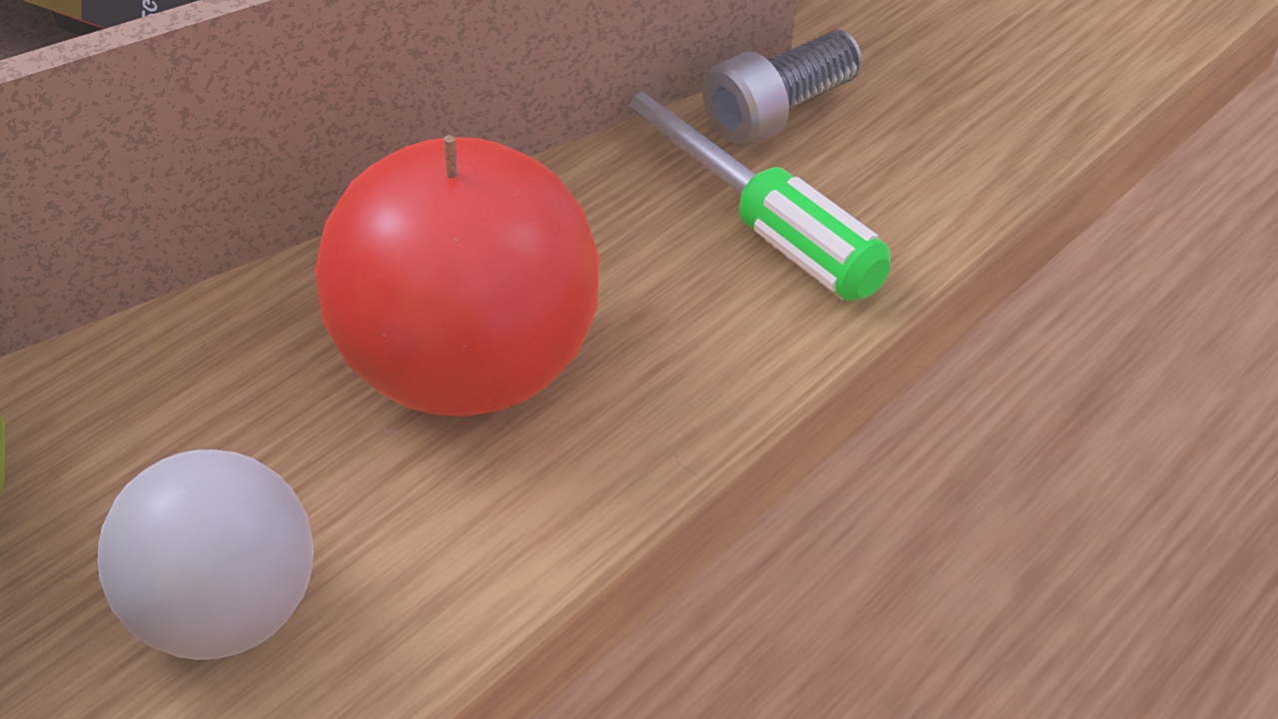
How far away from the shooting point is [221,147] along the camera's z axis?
39.3cm

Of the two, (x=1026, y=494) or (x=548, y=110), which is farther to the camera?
(x=1026, y=494)

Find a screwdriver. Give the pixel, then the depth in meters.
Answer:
(787,213), 0.416 meters

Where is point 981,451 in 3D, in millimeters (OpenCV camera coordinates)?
(264, 71, 1223)

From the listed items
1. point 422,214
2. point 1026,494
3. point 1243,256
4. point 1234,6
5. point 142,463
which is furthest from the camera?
point 1243,256

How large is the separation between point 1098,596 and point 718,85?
782 mm

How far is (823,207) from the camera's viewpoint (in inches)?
16.36

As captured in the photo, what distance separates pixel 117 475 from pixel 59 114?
84mm

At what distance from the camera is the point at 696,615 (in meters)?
1.109

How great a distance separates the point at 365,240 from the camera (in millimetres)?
348

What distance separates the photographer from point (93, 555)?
35.3 centimetres

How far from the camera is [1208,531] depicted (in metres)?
1.174

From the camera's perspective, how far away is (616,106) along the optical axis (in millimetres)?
464

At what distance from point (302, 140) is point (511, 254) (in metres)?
0.090

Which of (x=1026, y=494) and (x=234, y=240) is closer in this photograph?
(x=234, y=240)

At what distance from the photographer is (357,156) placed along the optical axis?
0.420m

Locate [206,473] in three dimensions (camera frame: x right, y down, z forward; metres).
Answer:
(-0.086, 0.023, 0.315)
